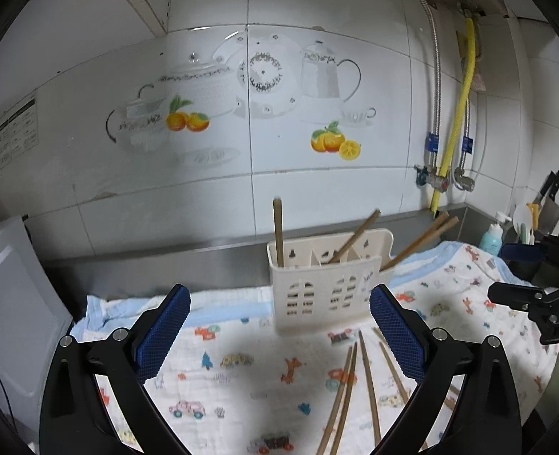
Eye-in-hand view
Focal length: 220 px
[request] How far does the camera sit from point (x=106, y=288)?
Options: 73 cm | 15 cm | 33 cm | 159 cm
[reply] 33 cm
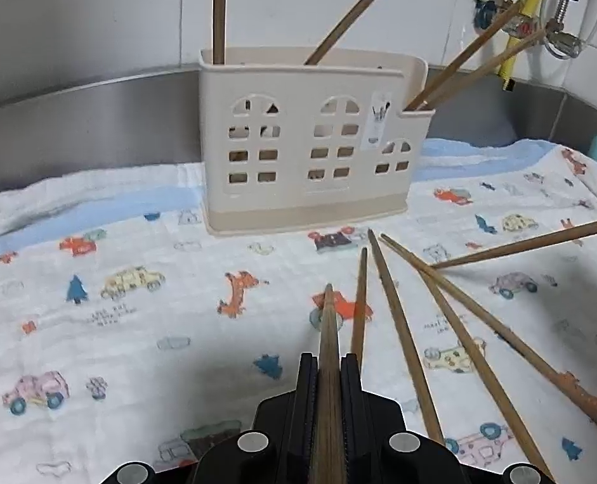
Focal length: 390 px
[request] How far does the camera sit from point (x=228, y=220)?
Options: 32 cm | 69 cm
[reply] 32 cm
